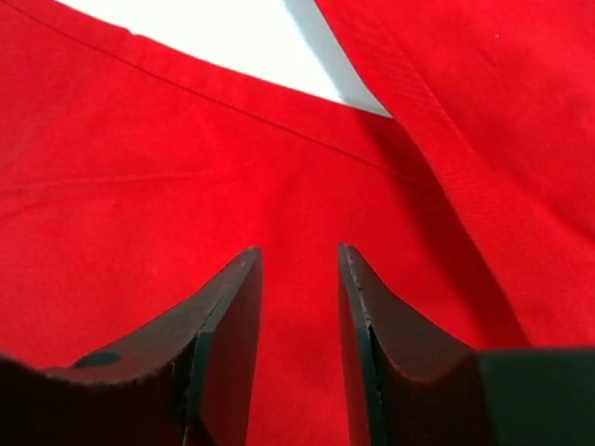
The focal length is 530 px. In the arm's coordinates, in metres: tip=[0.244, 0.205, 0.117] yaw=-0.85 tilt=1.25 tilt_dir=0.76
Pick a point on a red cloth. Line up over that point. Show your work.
Red cloth: pixel (542, 16)
Where the gripper would land: (334, 309)
Error right in the image ≈ 0.106 m
Error up in the image ≈ 0.134 m
Image right, in the arm's axes = (cos(yaw), sin(yaw)) = (cos(-0.85), sin(-0.85)) = (0.660, -0.751)
Image up, in the arm's axes = (-sin(yaw), cos(yaw)) = (0.751, 0.660)
Move = error right · image right + error up · image up = 0.106 · (0.660, -0.751) + 0.134 · (0.751, 0.660) = (0.171, 0.009) m
Goal = tip + move = (0.244, 0.205) + (0.171, 0.009) = (0.415, 0.214) m
Distance to move = √(0.171² + 0.009²) = 0.171 m
Lined up to begin with (within 0.02 m)? 0.171 ≥ 0.02, so no
